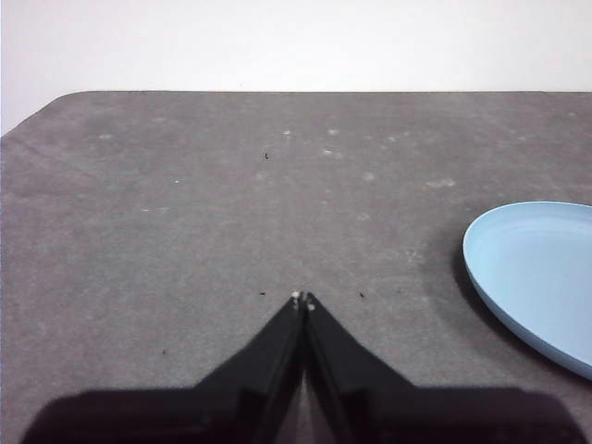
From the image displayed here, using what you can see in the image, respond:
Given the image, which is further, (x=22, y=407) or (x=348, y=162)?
(x=348, y=162)

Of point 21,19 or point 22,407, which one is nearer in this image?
point 22,407

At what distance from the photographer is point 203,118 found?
0.615 metres

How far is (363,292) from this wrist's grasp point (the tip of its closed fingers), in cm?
18.2

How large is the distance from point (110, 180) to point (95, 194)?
31 mm

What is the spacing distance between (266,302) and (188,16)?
562 mm

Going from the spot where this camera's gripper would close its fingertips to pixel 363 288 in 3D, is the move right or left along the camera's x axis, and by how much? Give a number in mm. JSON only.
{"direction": "right", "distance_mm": 45}

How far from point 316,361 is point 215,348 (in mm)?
183

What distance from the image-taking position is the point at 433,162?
50.8 centimetres

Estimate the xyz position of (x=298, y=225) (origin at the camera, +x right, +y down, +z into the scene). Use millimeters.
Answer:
(-4, 2, 382)

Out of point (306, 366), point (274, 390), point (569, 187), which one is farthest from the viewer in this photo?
point (569, 187)

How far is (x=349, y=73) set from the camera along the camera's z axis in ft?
2.445

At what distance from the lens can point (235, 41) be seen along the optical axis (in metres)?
0.699

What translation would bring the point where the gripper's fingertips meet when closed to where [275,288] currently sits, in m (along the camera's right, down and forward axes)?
(-0.020, 0.021, 0.176)

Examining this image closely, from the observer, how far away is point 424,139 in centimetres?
57.2

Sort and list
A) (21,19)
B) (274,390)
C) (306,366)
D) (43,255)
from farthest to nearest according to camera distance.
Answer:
1. (21,19)
2. (43,255)
3. (306,366)
4. (274,390)

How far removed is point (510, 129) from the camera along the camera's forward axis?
61.2cm

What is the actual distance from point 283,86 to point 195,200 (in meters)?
0.406

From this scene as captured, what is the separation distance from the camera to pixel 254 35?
27.43 inches

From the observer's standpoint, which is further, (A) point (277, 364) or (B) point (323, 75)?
(B) point (323, 75)

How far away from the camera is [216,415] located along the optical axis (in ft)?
0.174

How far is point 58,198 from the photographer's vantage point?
40.9 centimetres

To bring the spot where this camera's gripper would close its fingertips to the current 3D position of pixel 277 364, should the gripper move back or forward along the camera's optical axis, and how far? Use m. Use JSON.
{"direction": "back", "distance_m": 0.046}

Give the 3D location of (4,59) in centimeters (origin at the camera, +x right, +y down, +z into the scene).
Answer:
(-48.3, -26.4, 67.7)

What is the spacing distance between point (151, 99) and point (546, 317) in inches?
24.82

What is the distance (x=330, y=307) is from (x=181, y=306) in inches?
4.06

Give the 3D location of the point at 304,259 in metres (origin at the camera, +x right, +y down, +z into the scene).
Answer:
(0.001, 0.030, 0.339)
